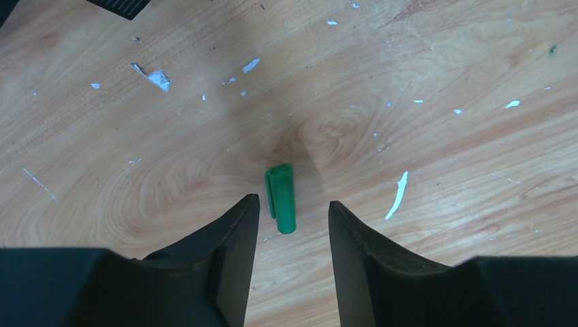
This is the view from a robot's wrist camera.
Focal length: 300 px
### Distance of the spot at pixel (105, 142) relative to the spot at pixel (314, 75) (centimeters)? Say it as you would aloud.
eleven centimetres

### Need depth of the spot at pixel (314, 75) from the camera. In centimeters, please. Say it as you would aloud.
thirteen centimetres

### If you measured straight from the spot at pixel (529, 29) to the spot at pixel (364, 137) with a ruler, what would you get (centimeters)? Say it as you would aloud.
eight centimetres

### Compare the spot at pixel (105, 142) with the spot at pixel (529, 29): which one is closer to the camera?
the spot at pixel (529, 29)

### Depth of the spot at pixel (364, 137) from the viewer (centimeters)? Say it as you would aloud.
fifteen centimetres

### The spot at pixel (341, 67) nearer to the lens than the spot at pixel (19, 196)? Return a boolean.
true

